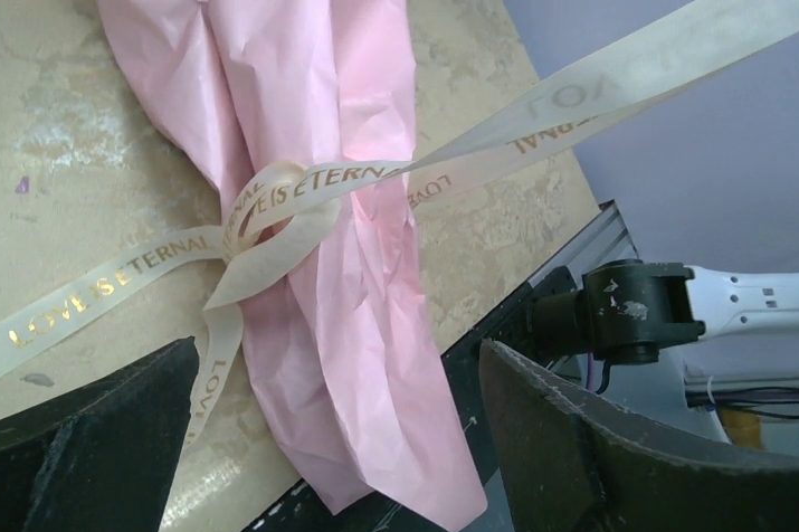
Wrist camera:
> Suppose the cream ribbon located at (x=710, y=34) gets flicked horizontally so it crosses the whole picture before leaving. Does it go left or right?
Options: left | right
left
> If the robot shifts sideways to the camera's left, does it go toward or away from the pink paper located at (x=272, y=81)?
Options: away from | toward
toward
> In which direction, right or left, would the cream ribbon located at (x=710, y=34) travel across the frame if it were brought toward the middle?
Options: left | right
left
